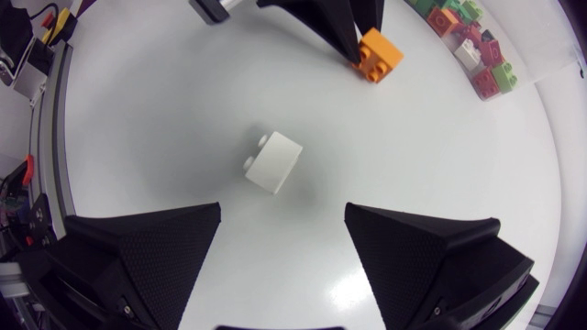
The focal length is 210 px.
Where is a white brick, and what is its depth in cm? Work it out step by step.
Location: (273, 162)
Opposite edges: (257, 184), (287, 137)
Apparent span = √((287 - 257)² + (184 - 137)²) = 56 px
True span ≈ 3.1 cm
Distance = focal length × true span / apparent span = 210 × 3.1 / 56 = 11.6 cm
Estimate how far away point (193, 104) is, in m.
0.154
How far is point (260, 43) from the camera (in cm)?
16.7
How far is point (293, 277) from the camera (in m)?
0.130
